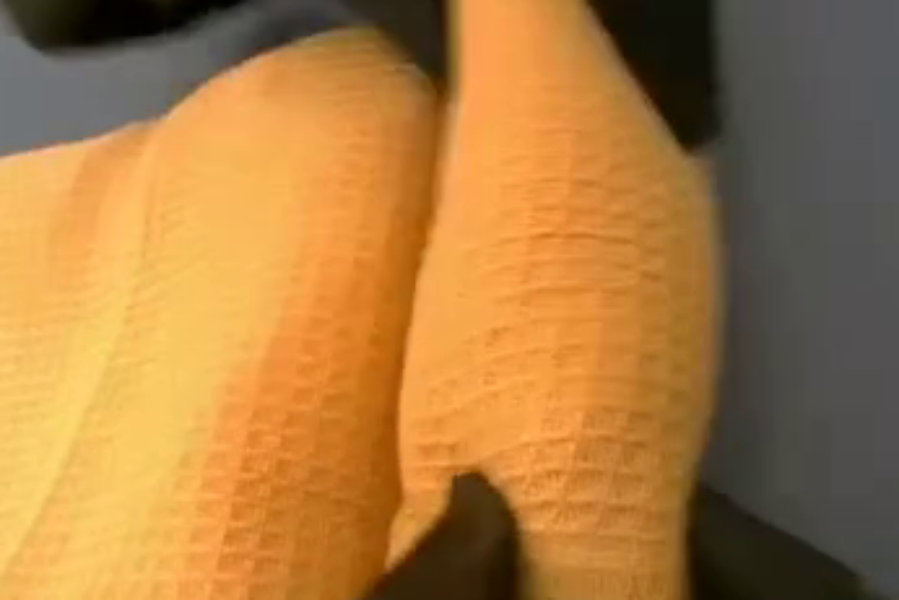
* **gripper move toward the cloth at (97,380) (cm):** 9.0 to the left, 0.1 up and 5.7 forward
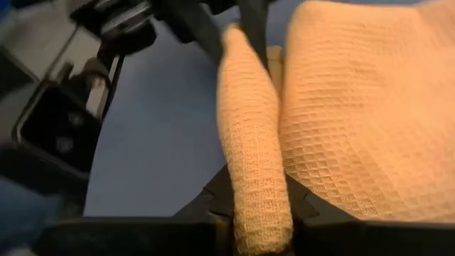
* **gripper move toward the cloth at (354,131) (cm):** 4.9 to the right, 1.6 up and 0.5 forward
